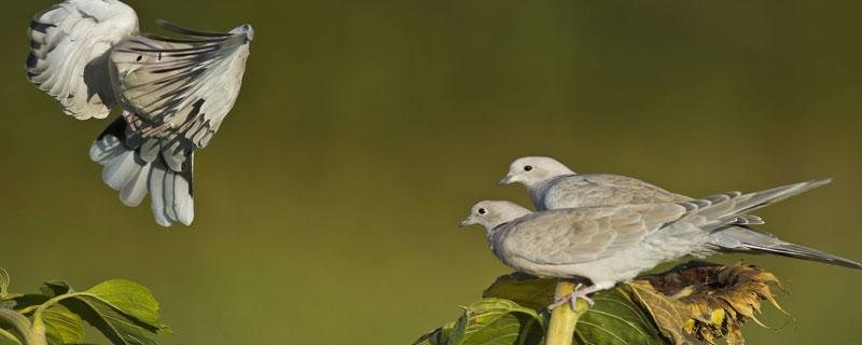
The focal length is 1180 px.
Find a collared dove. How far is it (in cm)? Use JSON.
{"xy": [634, 192], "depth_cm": 97.1}
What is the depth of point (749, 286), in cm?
84.5
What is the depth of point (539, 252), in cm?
83.1
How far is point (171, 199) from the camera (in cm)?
121.0
